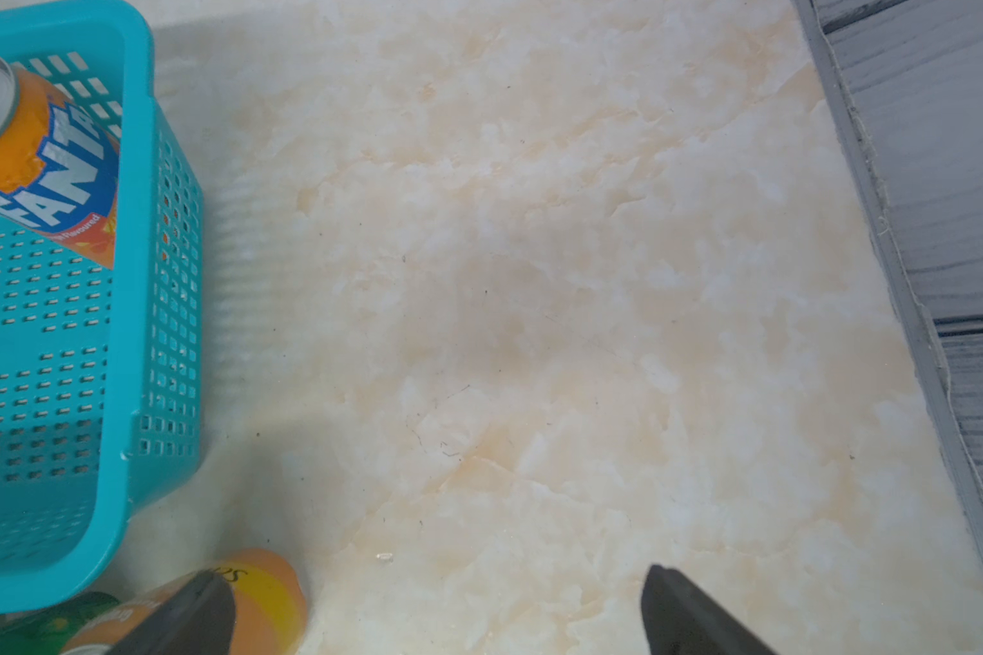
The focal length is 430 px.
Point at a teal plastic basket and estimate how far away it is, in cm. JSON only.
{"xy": [16, 364], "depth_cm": 29.0}
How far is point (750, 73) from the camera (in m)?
0.290
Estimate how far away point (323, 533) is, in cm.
25.4
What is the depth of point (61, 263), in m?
0.305
